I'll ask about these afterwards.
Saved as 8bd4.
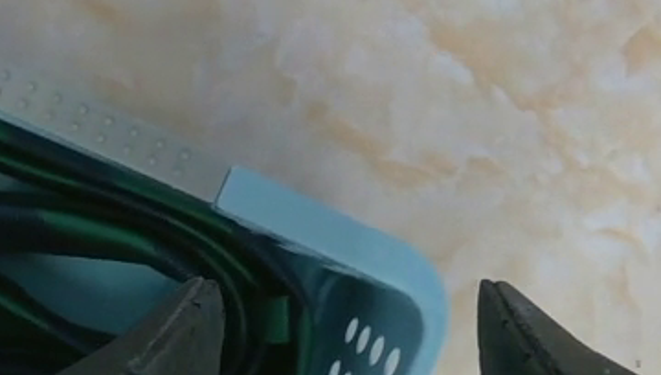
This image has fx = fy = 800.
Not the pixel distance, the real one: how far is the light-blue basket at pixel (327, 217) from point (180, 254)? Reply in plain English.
2.1 inches

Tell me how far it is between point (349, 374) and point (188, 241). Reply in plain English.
Best guess: 2.4 inches.

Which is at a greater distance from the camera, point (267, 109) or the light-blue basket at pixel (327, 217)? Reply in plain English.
My answer is point (267, 109).

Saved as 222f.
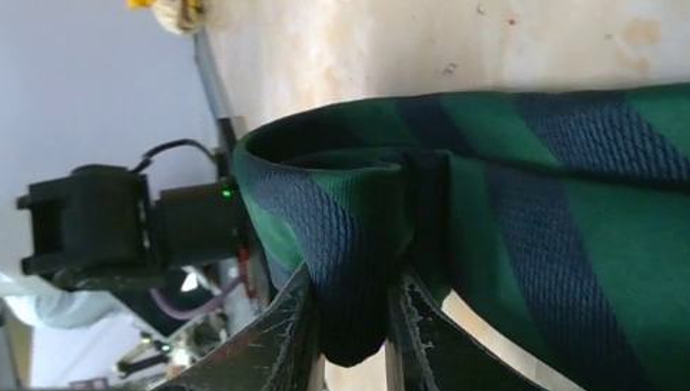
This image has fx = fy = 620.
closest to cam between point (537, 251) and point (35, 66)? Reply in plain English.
The closer one is point (537, 251).

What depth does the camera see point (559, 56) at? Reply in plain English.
Around 4.2 inches.

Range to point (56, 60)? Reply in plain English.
Roughly 27.4 inches from the viewpoint.

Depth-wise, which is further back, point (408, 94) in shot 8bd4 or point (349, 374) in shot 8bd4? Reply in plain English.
Point (408, 94) in shot 8bd4, I'd say.

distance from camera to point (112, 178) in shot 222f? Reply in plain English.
18.0 inches from the camera.

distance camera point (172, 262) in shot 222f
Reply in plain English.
18.5 inches, roughly.

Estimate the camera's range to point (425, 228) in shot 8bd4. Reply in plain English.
11.1 inches or so.

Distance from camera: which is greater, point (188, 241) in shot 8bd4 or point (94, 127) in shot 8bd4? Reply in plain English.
Point (188, 241) in shot 8bd4 is further away.

